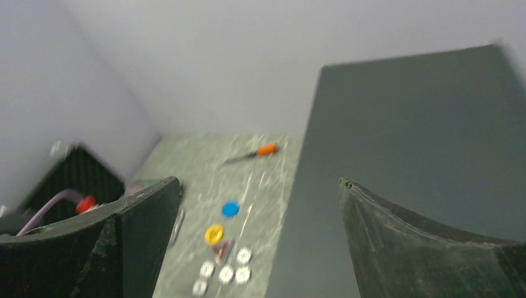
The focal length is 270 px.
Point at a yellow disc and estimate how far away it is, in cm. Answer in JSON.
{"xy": [214, 232], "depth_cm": 71.2}
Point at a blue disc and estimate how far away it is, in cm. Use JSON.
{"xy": [231, 207], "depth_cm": 75.3}
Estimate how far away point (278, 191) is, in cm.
74.5
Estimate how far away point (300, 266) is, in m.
0.281
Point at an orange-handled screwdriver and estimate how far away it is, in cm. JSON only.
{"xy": [265, 150], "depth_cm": 84.7}
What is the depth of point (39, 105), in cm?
72.8
